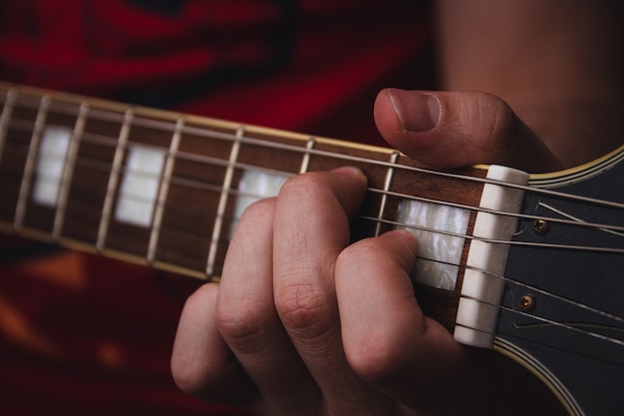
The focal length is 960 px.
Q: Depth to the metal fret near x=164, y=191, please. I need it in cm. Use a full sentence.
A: The metal fret near x=164, y=191 sits 28.8 centimetres from the camera.
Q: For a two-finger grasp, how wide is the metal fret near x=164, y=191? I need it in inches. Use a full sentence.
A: The metal fret near x=164, y=191 measures 0.1 inches across.
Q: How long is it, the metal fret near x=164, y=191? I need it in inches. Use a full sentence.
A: Based on the photo, the length of the metal fret near x=164, y=191 is estimated at 1.8 inches.
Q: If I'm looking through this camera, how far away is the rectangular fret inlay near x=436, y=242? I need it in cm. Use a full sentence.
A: In this image, the depth of the rectangular fret inlay near x=436, y=242 is roughly 23.5 centimetres.
